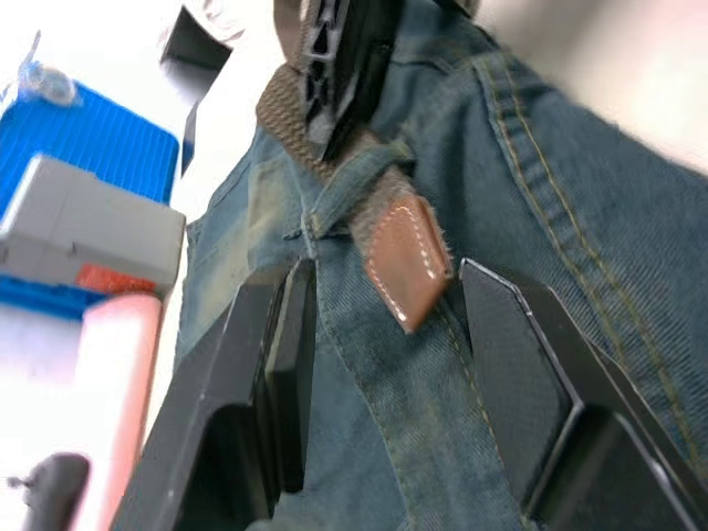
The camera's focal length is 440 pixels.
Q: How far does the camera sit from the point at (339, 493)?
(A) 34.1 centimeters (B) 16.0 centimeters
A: (B)
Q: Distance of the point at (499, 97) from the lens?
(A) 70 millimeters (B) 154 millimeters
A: (B)
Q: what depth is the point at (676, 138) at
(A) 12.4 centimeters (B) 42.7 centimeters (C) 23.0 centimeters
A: (A)
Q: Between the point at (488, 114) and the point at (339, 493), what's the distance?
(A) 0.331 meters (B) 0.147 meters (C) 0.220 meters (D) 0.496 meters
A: (B)
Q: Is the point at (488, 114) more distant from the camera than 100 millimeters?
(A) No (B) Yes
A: (B)
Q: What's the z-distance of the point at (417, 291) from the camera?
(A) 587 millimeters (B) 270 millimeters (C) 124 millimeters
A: (C)
